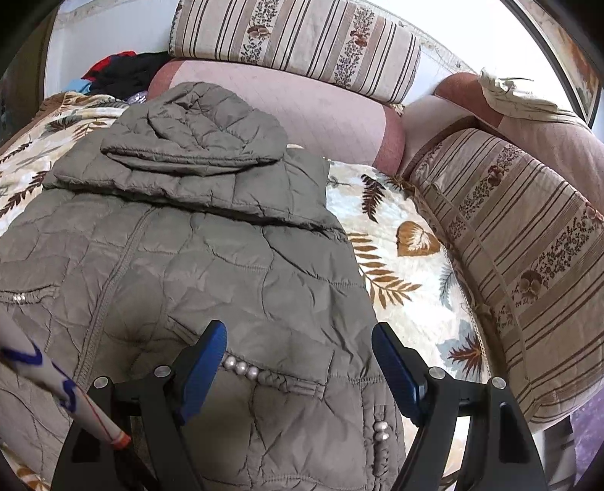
- Measure pixel 260,104 to pixel 491,286, straight line. (in centimetres) Roughly is fine. Number only.
= 68
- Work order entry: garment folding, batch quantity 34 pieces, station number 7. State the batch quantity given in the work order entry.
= 34 pieces
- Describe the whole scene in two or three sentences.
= A quilted grey-brown hooded jacket is laid out on a sofa covered with a leaf-patterned fabric. Striped floral cushions and pink padded sofa parts surround it, with some dark, red and blue cloth piled at the back left. Two dark gripper fingers with blue pads reach in from the bottom edge, and part of a pale stick-like object with blue and red markings shows at the lower left.
- Estimate the camera's range to pixel 326,100. (in centimetres) Roughly is fine. Number only.
= 56
- Taking depth into account, what's the distance between the pearl-trimmed pocket at pixel 261,374 and pixel 231,85, in centimetres? Roughly is fine. Number only.
= 65
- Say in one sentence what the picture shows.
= A robot or hand-held gripper is positioned over a quilted hooded jacket spread out on a sofa with patterned cushions.
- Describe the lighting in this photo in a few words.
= Bright, with a washed-out white background
